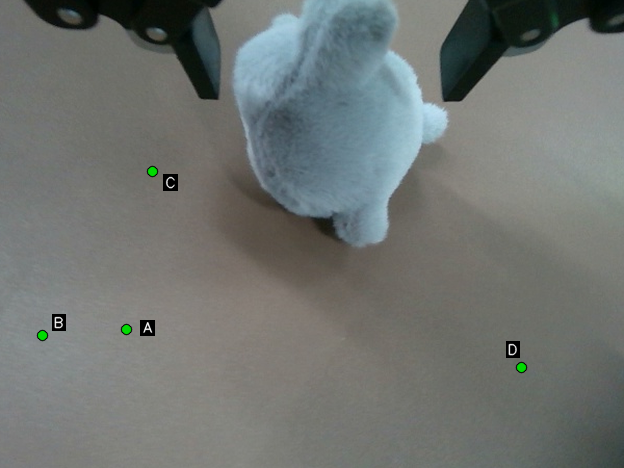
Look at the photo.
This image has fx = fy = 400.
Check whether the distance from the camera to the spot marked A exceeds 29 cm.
No

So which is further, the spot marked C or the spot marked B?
The spot marked C

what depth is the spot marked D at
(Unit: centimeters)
~19.2 cm

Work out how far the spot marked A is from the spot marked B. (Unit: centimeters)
~3.0 cm

